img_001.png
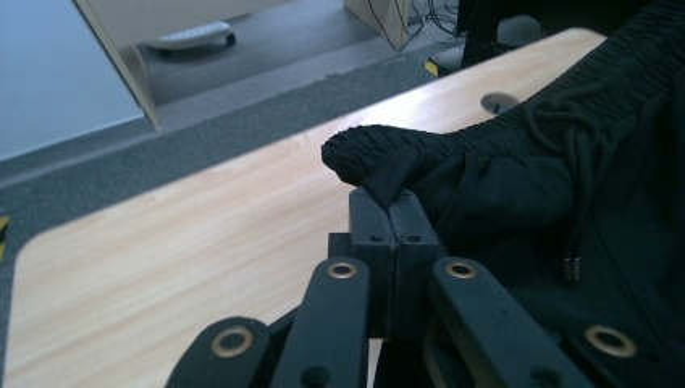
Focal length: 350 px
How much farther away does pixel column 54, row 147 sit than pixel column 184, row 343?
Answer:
1.013 metres
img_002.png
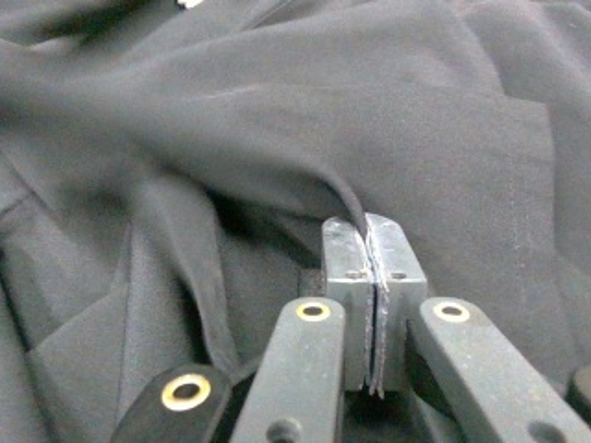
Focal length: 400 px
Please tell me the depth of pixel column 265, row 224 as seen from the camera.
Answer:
0.136 metres
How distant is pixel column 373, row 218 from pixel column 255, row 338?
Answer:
0.046 metres
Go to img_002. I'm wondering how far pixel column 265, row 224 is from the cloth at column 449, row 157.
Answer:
0.066 metres
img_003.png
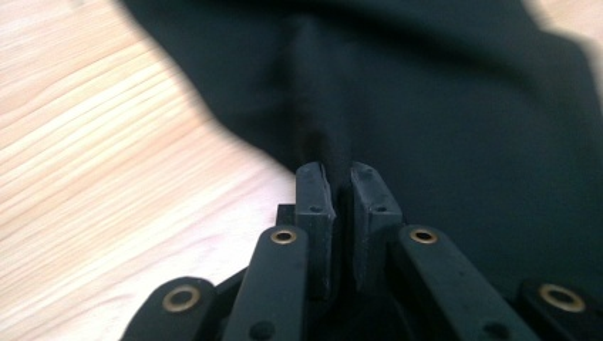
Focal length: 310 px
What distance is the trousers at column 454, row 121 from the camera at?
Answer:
0.165 metres
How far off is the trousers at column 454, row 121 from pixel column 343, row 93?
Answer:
0.062 metres
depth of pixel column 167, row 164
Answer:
0.153 metres
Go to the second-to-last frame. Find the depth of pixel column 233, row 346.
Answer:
0.104 metres
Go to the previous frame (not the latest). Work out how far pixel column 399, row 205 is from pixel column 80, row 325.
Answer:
0.099 metres
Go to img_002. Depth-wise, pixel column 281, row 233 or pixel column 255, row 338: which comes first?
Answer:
pixel column 255, row 338
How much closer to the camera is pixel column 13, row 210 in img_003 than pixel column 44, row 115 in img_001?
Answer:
1.059 metres
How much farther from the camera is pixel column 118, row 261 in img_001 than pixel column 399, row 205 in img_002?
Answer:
0.202 metres
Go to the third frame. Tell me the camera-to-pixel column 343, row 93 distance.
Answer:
0.159 metres
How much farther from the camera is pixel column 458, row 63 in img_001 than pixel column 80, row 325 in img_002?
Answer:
1.406 metres
